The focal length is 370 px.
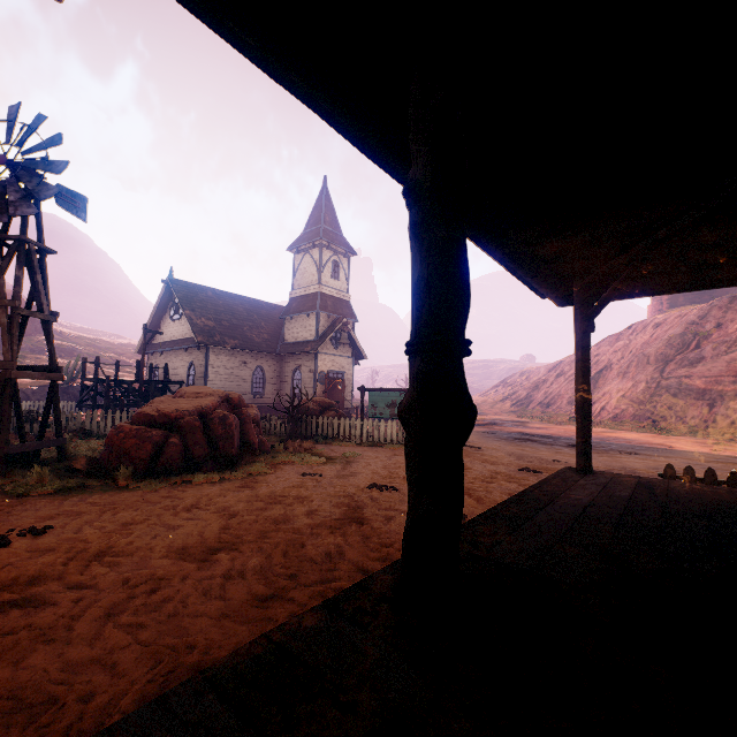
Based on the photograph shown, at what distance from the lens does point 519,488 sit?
26.4 ft

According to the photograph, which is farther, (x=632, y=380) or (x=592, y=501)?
(x=632, y=380)

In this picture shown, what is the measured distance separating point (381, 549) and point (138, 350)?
32.3 m

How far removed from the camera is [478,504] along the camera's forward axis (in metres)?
6.78

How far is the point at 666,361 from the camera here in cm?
3388

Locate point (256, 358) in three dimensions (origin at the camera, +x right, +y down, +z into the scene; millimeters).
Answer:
(-8293, -723, 27219)

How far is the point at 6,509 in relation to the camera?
5.70 metres

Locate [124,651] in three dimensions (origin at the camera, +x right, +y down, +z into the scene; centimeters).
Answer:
(-177, 205, 268)

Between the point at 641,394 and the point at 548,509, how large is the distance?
3698cm

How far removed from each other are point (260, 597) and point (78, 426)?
48.9 ft

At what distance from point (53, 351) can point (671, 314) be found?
59760 millimetres

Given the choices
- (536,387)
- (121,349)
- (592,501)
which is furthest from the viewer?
(121,349)

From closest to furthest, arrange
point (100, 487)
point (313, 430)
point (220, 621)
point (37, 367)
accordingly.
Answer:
1. point (220, 621)
2. point (100, 487)
3. point (37, 367)
4. point (313, 430)

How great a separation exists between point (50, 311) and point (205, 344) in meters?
14.8

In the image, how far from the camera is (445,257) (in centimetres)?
175

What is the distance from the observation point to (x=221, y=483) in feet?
25.6

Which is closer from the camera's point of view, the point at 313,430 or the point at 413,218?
the point at 413,218

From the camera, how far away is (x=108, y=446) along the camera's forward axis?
7.84 meters

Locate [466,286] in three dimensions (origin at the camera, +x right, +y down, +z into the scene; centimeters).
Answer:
(47, -40, 178)

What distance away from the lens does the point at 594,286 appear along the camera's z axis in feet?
16.3

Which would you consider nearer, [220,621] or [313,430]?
[220,621]

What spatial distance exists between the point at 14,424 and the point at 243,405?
1123 cm

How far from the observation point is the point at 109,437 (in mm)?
7832
